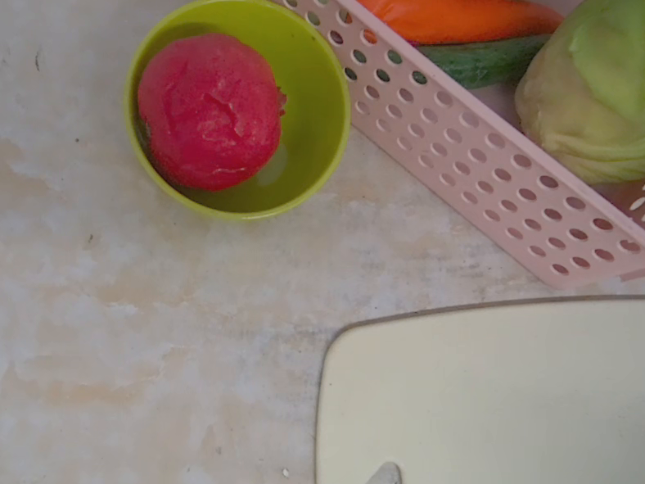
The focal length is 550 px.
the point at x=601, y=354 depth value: 0.347 m.
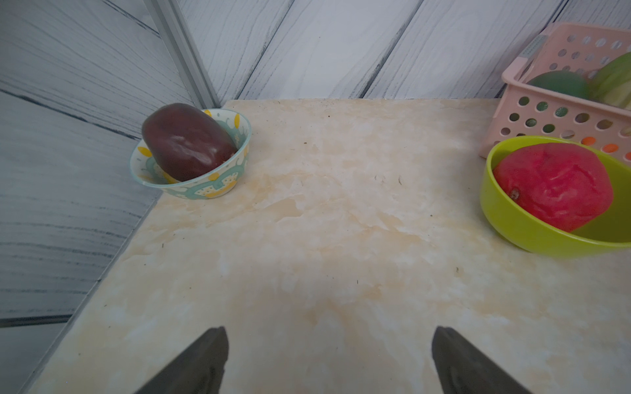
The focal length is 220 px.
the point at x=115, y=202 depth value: 0.269 m.
